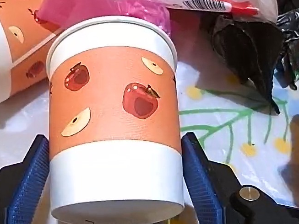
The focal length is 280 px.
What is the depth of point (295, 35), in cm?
21.7
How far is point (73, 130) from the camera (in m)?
0.101
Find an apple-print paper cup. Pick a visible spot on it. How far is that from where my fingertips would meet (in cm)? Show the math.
Where the fingertips would meet: pixel (114, 144), depth ≈ 13.1 cm
Apple-print paper cup: pixel (114, 101), depth ≈ 10.4 cm
Forward = object depth − fingertip depth = 10.4 − 13.1 = -2.7 cm
Right of the fingertips ≈ 0.0 cm
Down from the fingertips ≈ -2.4 cm
Distance = √(forward² + right² + down²) = √((-2.7)² + 0.0² + (-2.4)²) = 3.6 cm
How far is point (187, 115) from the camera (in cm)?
17.8
